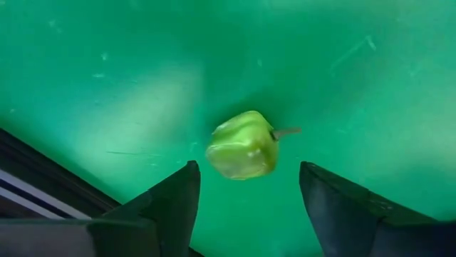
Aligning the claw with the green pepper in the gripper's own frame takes 0.4 cm left and 1.4 cm up.
